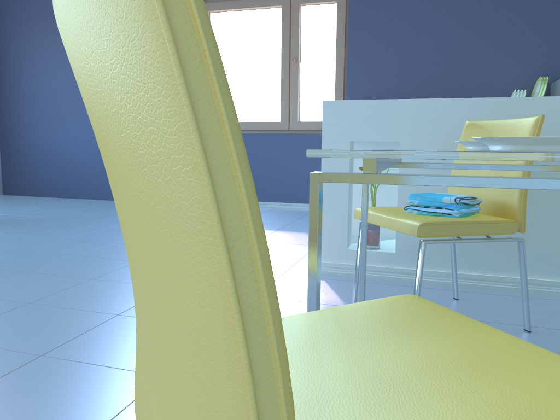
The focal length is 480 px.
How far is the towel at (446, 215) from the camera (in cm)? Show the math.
Edge pixels: (405, 212), (478, 213)
Physical span ~ 24.5 cm
Apparent span = sqrt((478 - 405)**2 + (213 - 212)**2) = 73 px
Depth = focal length * physical span / apparent span = 480 * 24.5 / 73 = 161.1 cm
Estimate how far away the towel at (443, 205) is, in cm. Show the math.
Edge pixels: (406, 203), (480, 208)
Physical span ~ 24.7 cm
Apparent span = sqrt((480 - 406)**2 + (208 - 203)**2) = 74 px
Depth = focal length * physical span / apparent span = 480 * 24.7 / 74 = 160.2 cm
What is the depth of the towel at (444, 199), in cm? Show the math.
Edge pixels: (408, 195), (481, 200)
Physical span ~ 24.4 cm
Apparent span = sqrt((481 - 408)**2 + (200 - 195)**2) = 73 px
Depth = focal length * physical span / apparent span = 480 * 24.4 / 73 = 160.4 cm
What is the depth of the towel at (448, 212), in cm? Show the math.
Edge pixels: (405, 211), (478, 211)
Physical span ~ 24.3 cm
Apparent span = 478 - 405 = 73 px
Depth = focal length * physical span / apparent span = 480 * 24.3 / 73 = 159.8 cm
